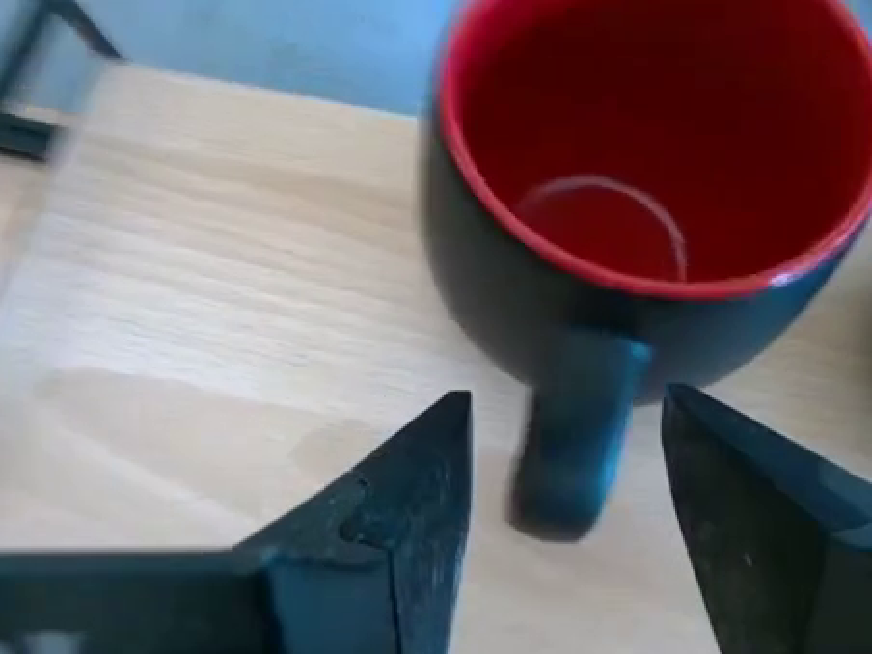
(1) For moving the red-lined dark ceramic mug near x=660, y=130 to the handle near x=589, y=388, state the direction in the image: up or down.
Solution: down
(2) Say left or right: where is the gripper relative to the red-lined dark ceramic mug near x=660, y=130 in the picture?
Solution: left
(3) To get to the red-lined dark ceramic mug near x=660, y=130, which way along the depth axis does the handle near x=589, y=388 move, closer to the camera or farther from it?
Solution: farther
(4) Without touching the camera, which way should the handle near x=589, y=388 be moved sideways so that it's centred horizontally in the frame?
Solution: left
